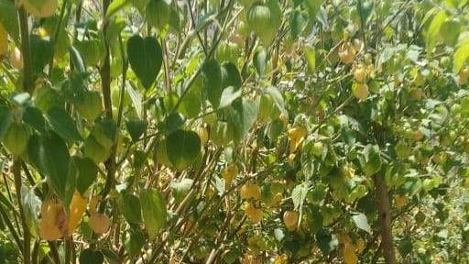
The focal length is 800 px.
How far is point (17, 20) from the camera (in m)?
0.95
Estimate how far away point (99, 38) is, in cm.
104.2
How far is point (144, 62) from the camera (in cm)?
99.9
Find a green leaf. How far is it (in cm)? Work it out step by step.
Location: (51, 159)
Edge pixels: (40, 135), (64, 198)
Apparent size = √((64 - 40)² + (198 - 135)²) = 67 px
Physical size ≈ 7.2 cm
Distance = focal length × physical size / apparent size = 800 × 7.2 / 67 = 86.0 cm
